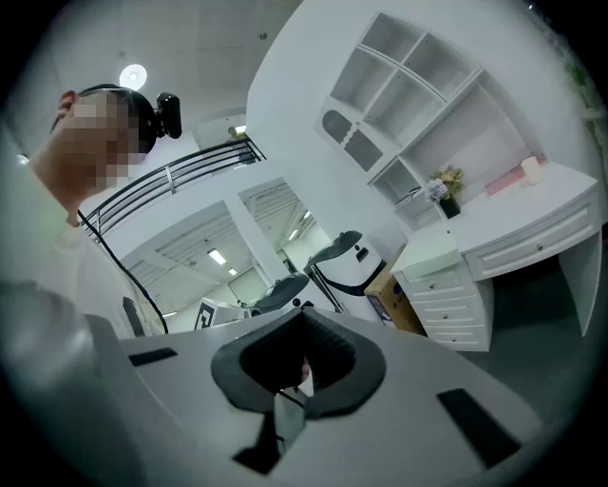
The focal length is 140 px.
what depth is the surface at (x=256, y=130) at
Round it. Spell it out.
two hundred six centimetres
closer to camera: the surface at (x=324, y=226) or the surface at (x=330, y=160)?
the surface at (x=330, y=160)
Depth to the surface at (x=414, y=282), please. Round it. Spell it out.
sixty-two centimetres
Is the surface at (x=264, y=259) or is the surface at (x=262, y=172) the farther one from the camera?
the surface at (x=262, y=172)
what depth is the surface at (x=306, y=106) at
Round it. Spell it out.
one hundred twenty centimetres
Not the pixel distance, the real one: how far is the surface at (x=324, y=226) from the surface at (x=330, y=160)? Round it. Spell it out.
eighty-eight centimetres
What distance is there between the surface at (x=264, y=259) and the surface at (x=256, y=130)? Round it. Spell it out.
two hundred sixteen centimetres
